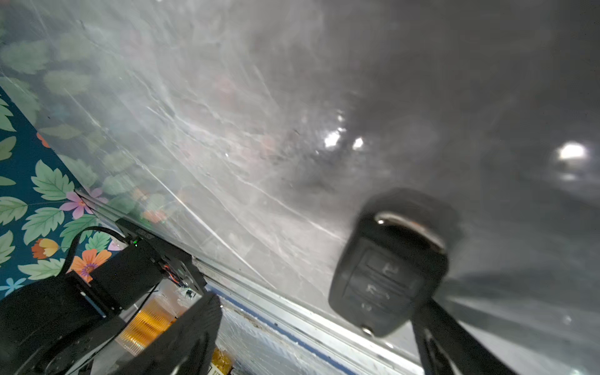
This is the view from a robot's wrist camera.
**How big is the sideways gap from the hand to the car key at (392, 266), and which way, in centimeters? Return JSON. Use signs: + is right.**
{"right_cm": 2.9}

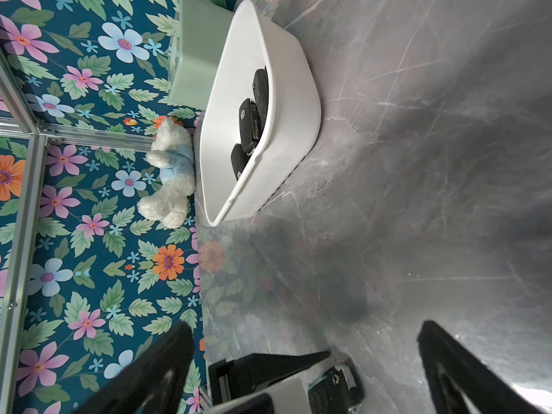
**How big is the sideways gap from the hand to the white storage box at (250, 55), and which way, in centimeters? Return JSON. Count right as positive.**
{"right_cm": -6.1}

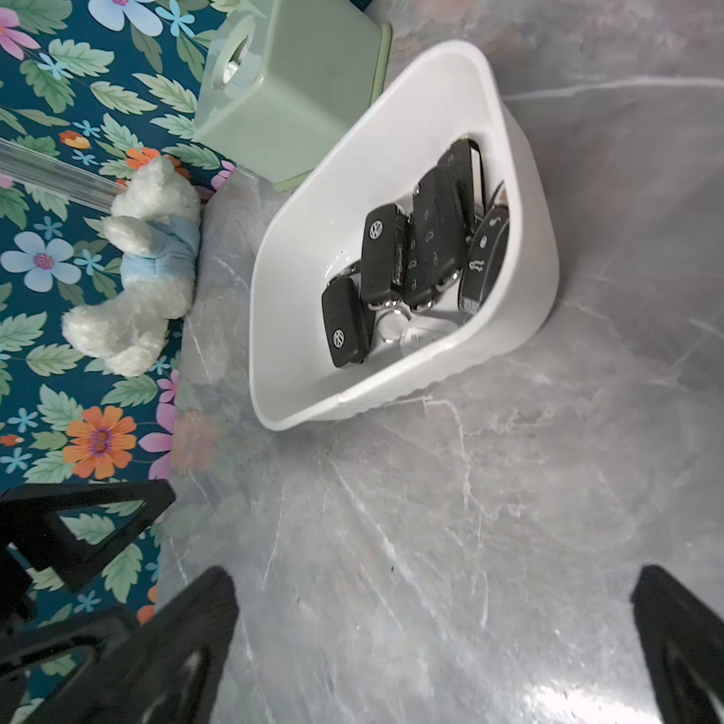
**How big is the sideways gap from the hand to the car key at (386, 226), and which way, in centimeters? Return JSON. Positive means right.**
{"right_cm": -2.6}

